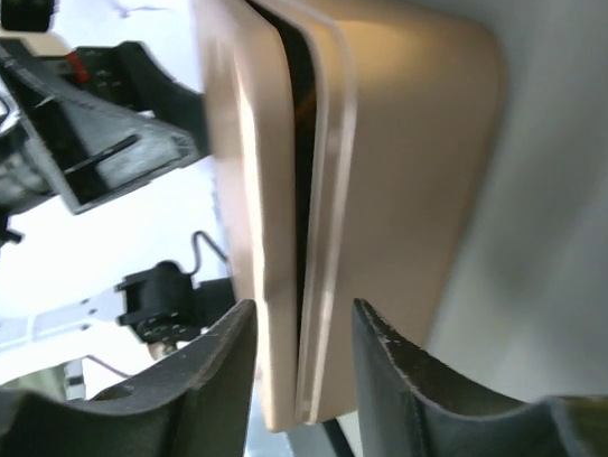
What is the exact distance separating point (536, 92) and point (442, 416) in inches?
4.11

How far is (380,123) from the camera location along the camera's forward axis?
0.116m

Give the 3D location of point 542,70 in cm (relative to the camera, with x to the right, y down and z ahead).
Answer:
(6.5, -4.3, 11.9)

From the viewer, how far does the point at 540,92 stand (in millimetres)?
121

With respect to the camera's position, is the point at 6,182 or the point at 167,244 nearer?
the point at 6,182

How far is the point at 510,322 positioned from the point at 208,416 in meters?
0.109

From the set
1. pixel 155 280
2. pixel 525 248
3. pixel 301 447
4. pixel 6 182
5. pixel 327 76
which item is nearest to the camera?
pixel 327 76

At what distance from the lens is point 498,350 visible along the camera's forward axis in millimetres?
149

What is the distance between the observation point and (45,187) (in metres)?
0.320

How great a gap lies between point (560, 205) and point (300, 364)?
10.8 cm

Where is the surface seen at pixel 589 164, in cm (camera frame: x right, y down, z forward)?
(7.2, -1.6, 10.9)

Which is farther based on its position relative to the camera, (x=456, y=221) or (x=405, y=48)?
(x=456, y=221)

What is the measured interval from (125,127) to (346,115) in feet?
0.574

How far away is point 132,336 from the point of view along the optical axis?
1.646ft

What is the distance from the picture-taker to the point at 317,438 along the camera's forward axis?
1.262 ft

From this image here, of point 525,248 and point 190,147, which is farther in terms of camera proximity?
point 190,147

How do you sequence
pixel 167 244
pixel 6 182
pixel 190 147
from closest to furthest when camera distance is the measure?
pixel 190 147 → pixel 6 182 → pixel 167 244

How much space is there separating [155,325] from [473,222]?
425 mm

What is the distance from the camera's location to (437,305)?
17.8 centimetres

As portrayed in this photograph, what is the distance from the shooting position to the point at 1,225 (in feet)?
1.127

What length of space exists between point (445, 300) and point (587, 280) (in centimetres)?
6.7

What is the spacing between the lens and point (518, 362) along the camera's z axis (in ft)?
0.461

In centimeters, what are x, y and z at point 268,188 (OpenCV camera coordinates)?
(-1.0, -1.1, 12.7)
